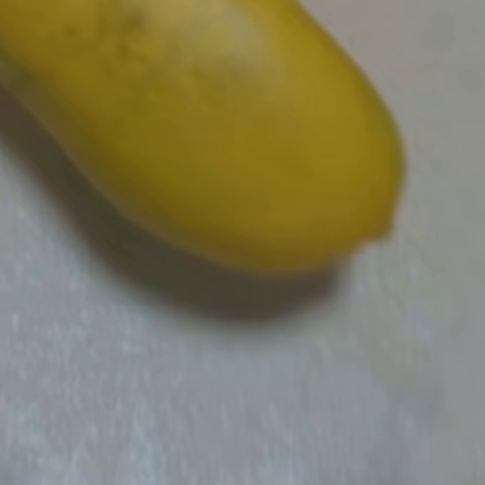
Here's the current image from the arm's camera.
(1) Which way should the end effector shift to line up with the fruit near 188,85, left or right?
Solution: left
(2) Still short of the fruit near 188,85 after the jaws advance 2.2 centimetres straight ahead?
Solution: yes
